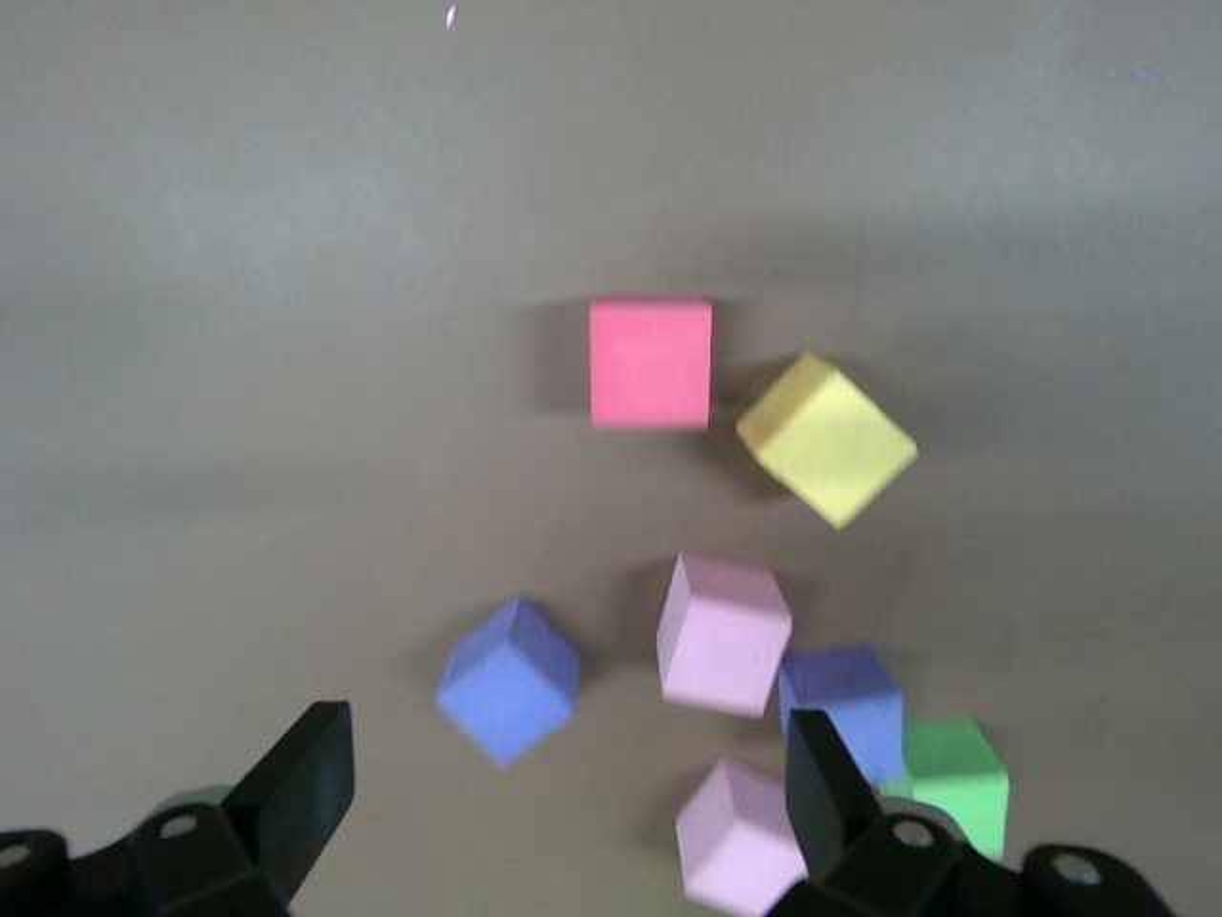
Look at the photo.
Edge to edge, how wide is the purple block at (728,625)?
Around 7.8 cm.
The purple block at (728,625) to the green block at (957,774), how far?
Around 18.9 cm.
